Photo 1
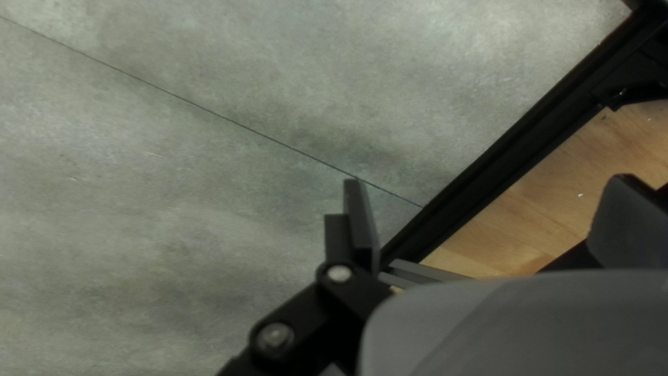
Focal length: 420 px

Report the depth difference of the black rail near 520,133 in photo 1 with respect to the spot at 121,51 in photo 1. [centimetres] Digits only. 5.7
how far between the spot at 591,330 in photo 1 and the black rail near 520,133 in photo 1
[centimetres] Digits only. 21.0
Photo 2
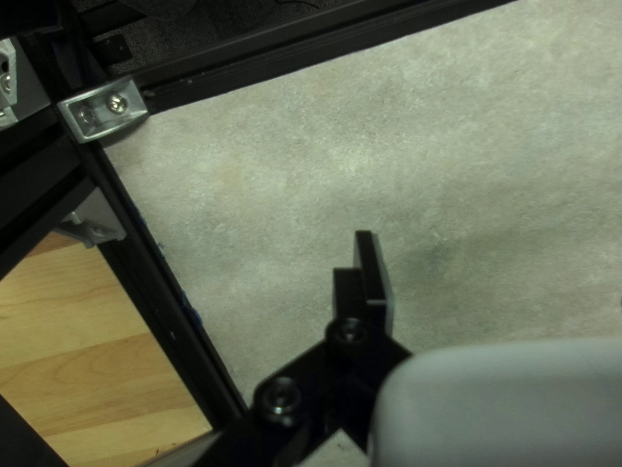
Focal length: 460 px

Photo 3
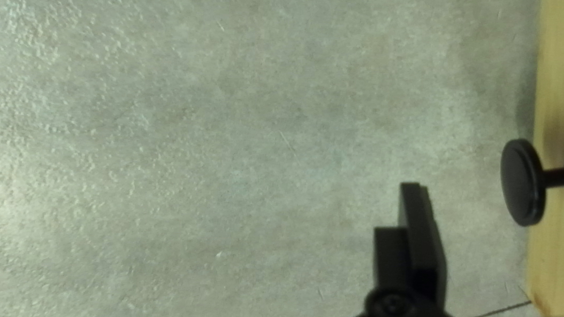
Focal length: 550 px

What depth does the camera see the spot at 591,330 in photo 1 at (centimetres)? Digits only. 7.1
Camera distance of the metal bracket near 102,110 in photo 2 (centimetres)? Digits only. 21.3
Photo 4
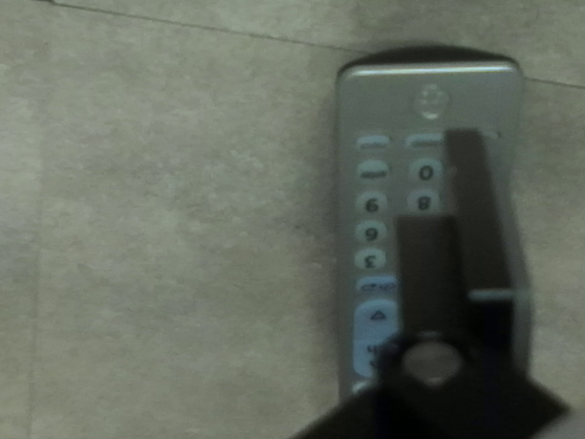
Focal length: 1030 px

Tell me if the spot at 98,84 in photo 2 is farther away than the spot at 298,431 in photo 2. Yes.
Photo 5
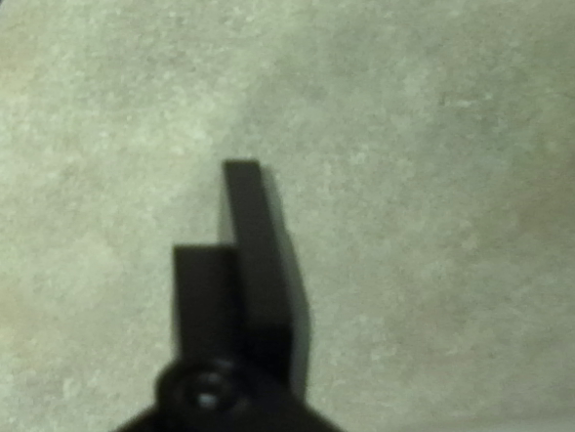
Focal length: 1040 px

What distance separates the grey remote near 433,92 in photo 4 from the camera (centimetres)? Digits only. 26.2
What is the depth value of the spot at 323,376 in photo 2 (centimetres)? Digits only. 10.1
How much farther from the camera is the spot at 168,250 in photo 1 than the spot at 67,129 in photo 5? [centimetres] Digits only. 8.3
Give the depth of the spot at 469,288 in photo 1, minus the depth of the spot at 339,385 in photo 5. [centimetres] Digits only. -21.3
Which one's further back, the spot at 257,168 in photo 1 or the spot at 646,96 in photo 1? spot at 257,168 in photo 1
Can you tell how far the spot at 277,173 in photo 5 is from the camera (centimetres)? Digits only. 24.5
